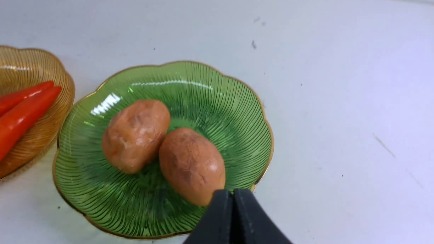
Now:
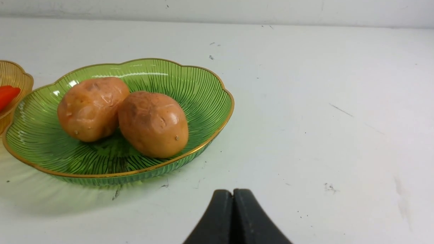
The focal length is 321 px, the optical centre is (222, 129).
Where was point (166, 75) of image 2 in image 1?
[206, 87]
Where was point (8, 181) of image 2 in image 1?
[59, 207]
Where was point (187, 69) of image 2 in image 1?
[228, 81]
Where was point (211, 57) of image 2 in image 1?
[253, 45]
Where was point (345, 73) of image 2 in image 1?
[400, 86]
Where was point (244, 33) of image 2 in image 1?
[294, 7]
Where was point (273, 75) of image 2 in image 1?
[320, 82]
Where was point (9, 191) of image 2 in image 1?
[61, 218]
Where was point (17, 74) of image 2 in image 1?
[56, 70]
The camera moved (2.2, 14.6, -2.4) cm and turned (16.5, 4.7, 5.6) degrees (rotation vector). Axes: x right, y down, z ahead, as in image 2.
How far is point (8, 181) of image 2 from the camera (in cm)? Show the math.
In image 1: (59, 207)
Lens distortion: small
Corrected for the turn = (59, 207) rotated by (-16.5, -4.7, -5.6) degrees = (14, 344)
Shift in y = 344 - 181 = 163 px
Pixels from centre = 344 - 129 = 215 px
Depth = (focal length · move down - pixels from centre · move ahead) / shift = (321 · 14.6 - 215 · (-2.4)) / 163 = (4686.6 - (-516)) / 163 = 5202.6 / 163 = 31.9 cm
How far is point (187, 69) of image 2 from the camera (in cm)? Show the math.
In image 1: (228, 81)
Lens distortion: small
Corrected for the turn = (228, 81) rotated by (-16.5, -4.7, -5.6) degrees = (201, 175)
Shift in y = 175 - 69 = 106 px
Pixels from centre = 175 - 129 = 46 px
Depth = (focal length · move down - pixels from centre · move ahead) / shift = (321 · 14.6 - 46 · (-2.4)) / 106 = (4686.6 - (-110.4)) / 106 = 4797 / 106 = 45.3 cm
